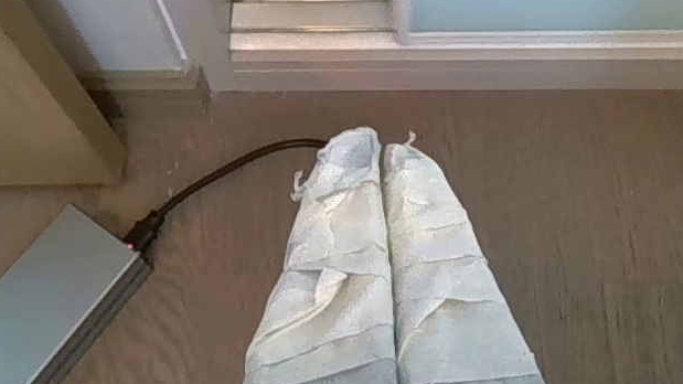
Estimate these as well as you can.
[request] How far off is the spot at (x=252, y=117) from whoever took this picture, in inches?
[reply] around 32in
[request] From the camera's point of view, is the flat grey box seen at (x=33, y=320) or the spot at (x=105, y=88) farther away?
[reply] the spot at (x=105, y=88)
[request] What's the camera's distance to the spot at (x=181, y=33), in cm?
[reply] around 72cm
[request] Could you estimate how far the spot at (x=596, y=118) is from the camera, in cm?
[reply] around 80cm
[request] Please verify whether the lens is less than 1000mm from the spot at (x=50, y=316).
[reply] yep
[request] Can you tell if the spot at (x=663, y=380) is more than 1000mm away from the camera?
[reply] nope
